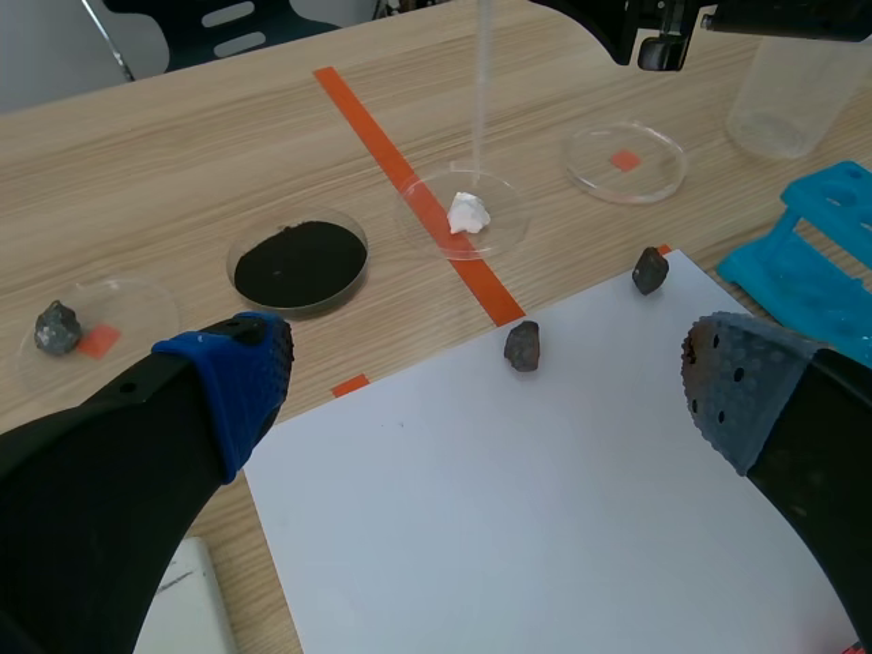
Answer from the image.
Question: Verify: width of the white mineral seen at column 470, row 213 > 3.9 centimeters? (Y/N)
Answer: N

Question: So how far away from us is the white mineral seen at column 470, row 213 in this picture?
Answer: I'd say 14.0 inches.

